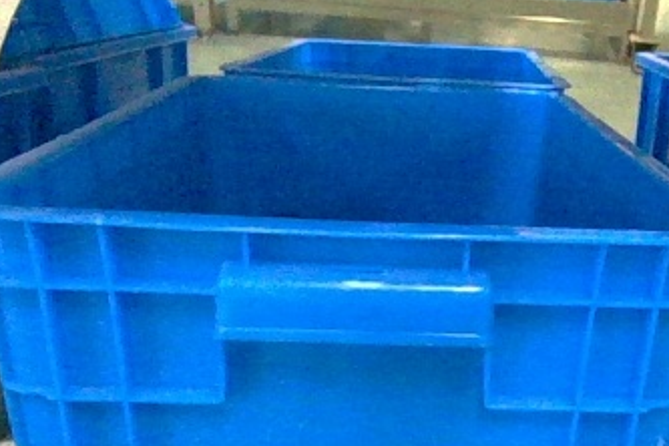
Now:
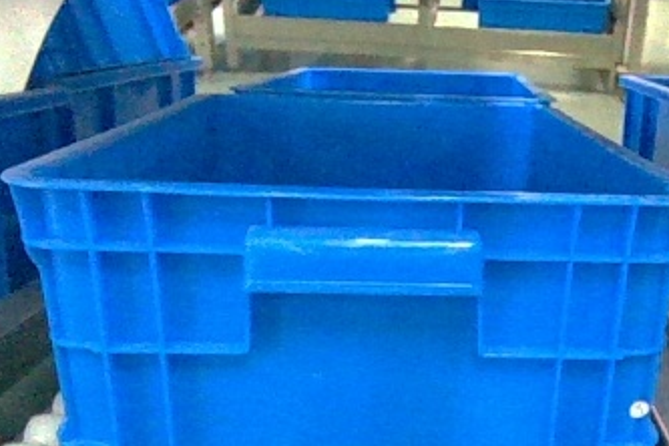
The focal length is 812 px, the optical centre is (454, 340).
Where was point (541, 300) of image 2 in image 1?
[557, 347]
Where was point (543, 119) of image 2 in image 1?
[558, 112]
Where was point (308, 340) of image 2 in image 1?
[292, 388]
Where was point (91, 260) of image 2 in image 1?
[41, 299]
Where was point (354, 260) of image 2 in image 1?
[343, 305]
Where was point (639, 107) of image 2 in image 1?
[657, 89]
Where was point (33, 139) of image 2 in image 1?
[3, 126]
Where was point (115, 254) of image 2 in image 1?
[69, 292]
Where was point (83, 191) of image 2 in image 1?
[29, 223]
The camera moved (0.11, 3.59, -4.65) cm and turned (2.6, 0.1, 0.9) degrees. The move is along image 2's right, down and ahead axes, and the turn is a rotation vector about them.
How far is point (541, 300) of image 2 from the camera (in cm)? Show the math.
Match in image 1: (557, 347)
Lens distortion: small
Without the rotation = (557, 347) rotated by (-2.6, -0.1, -0.9) degrees = (556, 382)
Parallax in y = 382 − 300 = 82 px
Pixels from centre = 382 − 340 = 42 px
Depth = (focal length × move down − pixels from centre × move ahead) ÷ parallax = (812 × 3.59 − 42 × (-4.65)) ÷ 82 = (2915.08 − (-195.3)) ÷ 82 = 3110.38 ÷ 82 = 37.9 cm
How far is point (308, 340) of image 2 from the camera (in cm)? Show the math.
Match in image 1: (292, 388)
Lens distortion: small
Without the rotation = (292, 388) rotated by (-2.6, -0.1, -0.9) degrees = (291, 428)
Parallax in y = 428 − 340 = 88 px
Pixels from centre = 428 − 340 = 88 px
Depth = (focal length × move down − pixels from centre × move ahead) ÷ parallax = (812 × 3.59 − 88 × (-4.65)) ÷ 88 = (2915.08 − (-409.2)) ÷ 88 = 3324.28 ÷ 88 = 37.8 cm
